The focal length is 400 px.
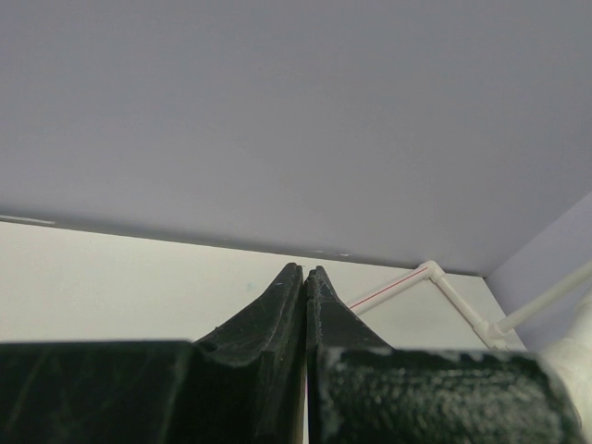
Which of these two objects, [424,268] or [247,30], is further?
[424,268]

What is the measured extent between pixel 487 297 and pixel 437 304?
0.203 meters

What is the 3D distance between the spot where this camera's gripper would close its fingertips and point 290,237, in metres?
0.571

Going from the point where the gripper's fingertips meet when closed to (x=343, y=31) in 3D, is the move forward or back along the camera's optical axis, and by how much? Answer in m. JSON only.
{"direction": "forward", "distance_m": 0.309}

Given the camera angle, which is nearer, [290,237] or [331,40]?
[331,40]

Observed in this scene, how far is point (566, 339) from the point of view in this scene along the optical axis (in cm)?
22.9

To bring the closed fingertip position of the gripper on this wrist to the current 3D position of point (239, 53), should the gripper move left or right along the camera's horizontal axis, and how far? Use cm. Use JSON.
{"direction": "left", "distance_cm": 6.8}

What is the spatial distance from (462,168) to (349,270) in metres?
0.281

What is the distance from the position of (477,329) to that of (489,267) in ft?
0.761

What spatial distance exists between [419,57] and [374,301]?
42.4 centimetres

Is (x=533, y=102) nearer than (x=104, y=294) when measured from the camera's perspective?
No

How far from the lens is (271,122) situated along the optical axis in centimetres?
53.2

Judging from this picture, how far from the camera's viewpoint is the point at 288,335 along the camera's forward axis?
8.8 cm

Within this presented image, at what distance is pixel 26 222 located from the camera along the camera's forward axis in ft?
1.809

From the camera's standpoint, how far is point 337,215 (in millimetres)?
705

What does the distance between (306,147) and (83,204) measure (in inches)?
12.47

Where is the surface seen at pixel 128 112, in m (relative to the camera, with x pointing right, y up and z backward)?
(-0.195, 0.128, -0.480)

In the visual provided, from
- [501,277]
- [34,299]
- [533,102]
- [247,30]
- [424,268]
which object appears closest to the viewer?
[247,30]

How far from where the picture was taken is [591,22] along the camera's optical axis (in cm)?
52.0

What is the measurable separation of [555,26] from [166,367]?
657 millimetres

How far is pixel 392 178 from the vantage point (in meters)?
0.664

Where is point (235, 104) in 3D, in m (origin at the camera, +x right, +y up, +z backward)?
(-0.074, 0.144, -0.501)

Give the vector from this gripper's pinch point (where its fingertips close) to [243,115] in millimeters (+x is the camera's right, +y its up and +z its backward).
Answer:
(-70, 154, -366)

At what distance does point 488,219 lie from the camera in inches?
32.68

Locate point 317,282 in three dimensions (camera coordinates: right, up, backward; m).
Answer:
(0.007, -0.018, -0.122)

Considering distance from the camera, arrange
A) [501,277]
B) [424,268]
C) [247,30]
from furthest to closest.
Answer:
[501,277], [424,268], [247,30]

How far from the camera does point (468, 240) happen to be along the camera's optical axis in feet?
2.861
